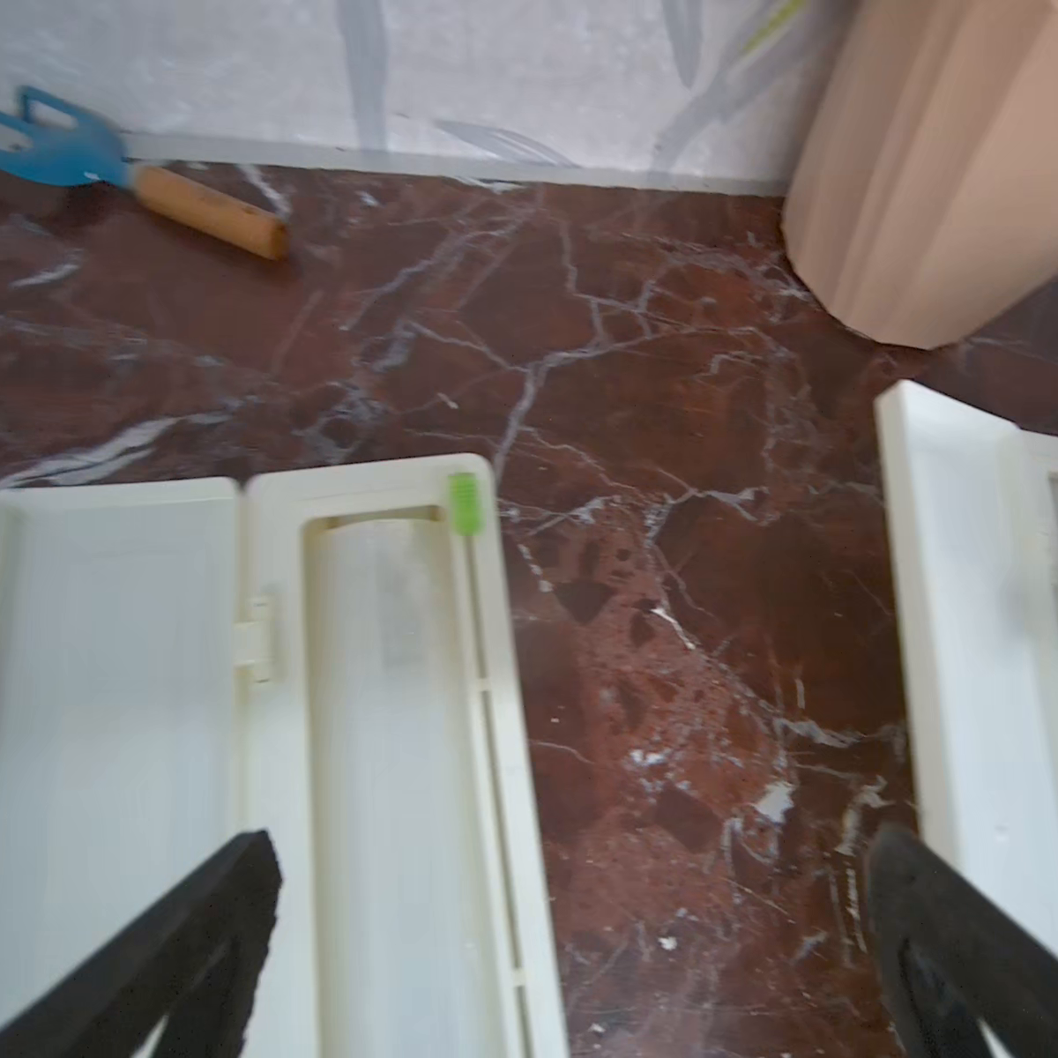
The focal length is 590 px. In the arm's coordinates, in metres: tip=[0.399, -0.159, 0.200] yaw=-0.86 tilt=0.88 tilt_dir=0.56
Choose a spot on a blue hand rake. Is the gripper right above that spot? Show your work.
Blue hand rake: pixel (91, 165)
Spot straight below the gripper: (508, 825)
Gap right in the picture: about -0.235 m
Gap up in the picture: about 0.309 m
Picture right, in the arm's axes = (cos(yaw), sin(yaw)) = (cos(-0.86), sin(-0.86)) = (0.652, -0.758)
Picture up, in the arm's axes = (-sin(yaw), cos(yaw)) = (0.758, 0.652)
Move = gap right * picture right + gap up * picture up = -0.235 * (0.652, -0.758) + 0.309 * (0.758, 0.652) = (0.081, 0.380) m
Goal = tip + move = (0.399, -0.159) + (0.081, 0.380) = (0.480, 0.221) m
Distance to move = sqrt(0.081^2 + 0.380^2) = 0.389 m
Lined up (within 0.02 m)? 0.389 >= 0.02, so no
